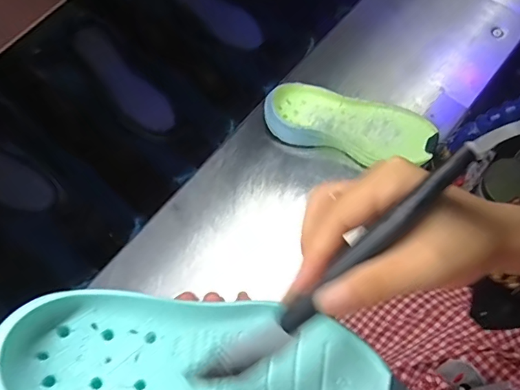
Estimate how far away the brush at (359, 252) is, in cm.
21.9
